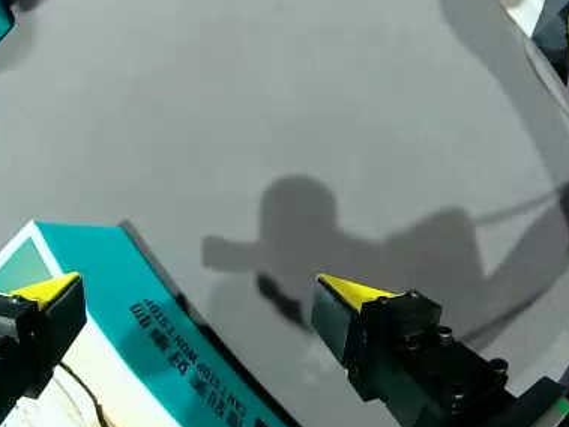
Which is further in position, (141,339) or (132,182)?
(132,182)

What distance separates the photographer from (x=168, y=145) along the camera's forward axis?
30.6cm

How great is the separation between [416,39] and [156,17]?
0.325 m

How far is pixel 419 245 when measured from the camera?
31.5 centimetres

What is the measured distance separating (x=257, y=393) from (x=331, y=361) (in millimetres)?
82

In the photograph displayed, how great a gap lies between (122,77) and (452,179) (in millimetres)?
394

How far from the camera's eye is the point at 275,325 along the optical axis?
30.4cm

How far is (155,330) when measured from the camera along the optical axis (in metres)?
0.223

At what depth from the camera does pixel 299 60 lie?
317mm

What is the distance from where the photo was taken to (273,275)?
0.305m

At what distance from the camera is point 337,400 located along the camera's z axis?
0.996ft

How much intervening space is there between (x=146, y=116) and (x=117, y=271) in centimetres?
17.2

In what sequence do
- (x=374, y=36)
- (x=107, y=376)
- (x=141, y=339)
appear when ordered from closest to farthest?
1. (x=141, y=339)
2. (x=107, y=376)
3. (x=374, y=36)

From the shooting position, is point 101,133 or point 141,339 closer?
point 141,339

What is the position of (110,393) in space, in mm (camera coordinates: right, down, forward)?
(-181, 217, 283)

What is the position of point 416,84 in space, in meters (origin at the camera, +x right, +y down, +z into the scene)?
(0.159, -0.137, 0.322)

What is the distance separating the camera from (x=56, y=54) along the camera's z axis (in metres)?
0.302

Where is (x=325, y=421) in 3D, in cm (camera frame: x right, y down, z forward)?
(5.9, 23.4, 30.2)

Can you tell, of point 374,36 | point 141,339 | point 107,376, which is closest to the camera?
point 141,339

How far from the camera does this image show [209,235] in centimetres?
30.4

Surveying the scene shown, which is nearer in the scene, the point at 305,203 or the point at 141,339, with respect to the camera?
the point at 141,339

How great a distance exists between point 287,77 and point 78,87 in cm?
25.2

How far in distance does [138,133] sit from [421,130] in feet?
1.011
